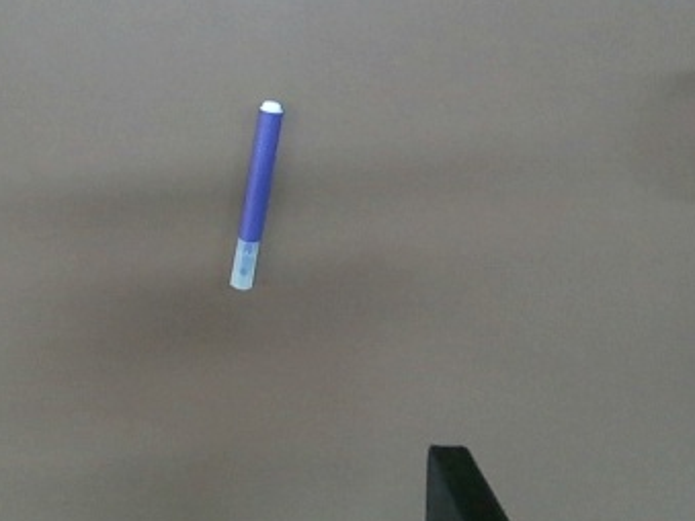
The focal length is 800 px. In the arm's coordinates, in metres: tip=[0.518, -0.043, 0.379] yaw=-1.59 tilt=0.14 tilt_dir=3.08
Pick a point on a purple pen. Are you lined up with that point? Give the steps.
Purple pen: at (271, 113)
Going straight down, the gripper lands at: (232, 126)
Offset right in the image ≈ 0.027 m
Offset up in the image ≈ 0.010 m
Image right, in the arm's axes = (cos(yaw), sin(yaw)) = (cos(-1.59), sin(-1.59)) = (-0.019, -1.000)
Image up, in the arm's axes = (-sin(yaw), cos(yaw)) = (1.000, -0.019)
Move = offset right × image right + offset up × image up = 0.027 × (-0.019, -1.000) + 0.010 × (1.000, -0.019) = (0.009, -0.027) m
Goal = tip + move = (0.518, -0.043) + (0.009, -0.027) = (0.527, -0.070) m
Length of the move = √(0.009² + (-0.027)²) = 0.028 m
Lined up (within 0.02 m)? 0.028 ≥ 0.02, so no
